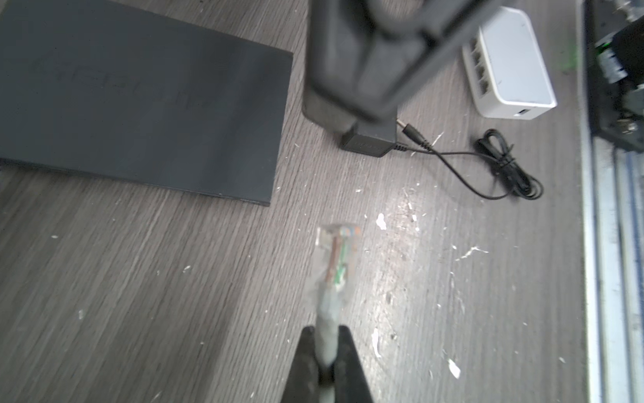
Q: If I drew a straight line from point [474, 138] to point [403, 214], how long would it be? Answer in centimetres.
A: About 10.6 centimetres.
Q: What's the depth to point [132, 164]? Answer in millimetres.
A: About 139 millimetres.
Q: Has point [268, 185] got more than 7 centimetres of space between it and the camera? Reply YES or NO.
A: YES.
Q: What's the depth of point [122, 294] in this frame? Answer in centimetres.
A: About 14.6 centimetres.
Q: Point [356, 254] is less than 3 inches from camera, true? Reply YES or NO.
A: NO.
